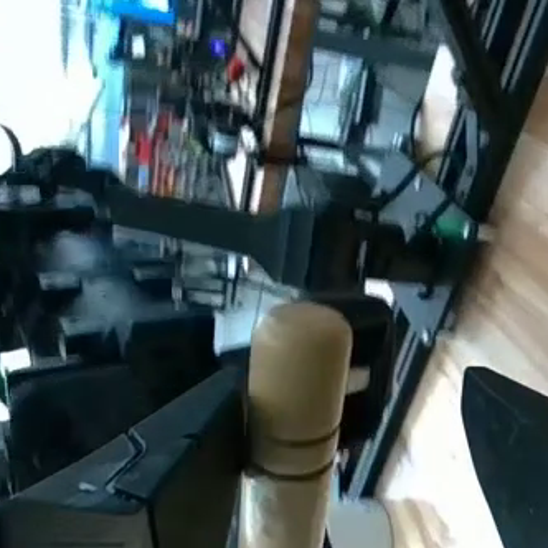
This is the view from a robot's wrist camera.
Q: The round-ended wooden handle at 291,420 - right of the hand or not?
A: nope
